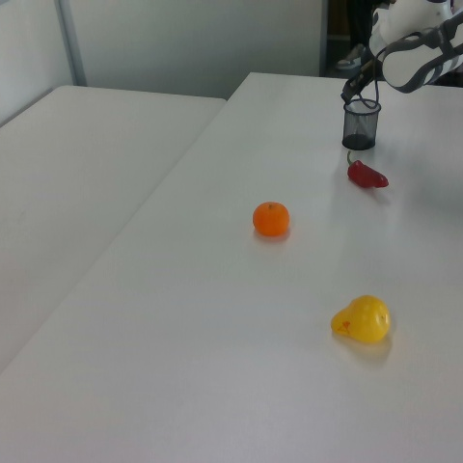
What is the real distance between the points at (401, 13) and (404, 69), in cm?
13.4
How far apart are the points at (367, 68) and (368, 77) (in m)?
0.045
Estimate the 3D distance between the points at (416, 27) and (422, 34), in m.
0.033
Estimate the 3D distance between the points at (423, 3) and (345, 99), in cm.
34.0
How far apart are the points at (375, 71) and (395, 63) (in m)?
0.191
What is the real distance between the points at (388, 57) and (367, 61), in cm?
17.4
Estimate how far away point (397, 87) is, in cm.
113.9
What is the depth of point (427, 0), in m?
1.107
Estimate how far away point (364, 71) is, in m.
1.318
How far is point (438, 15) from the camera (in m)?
1.120
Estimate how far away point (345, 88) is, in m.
1.361
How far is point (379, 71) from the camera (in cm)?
129.8
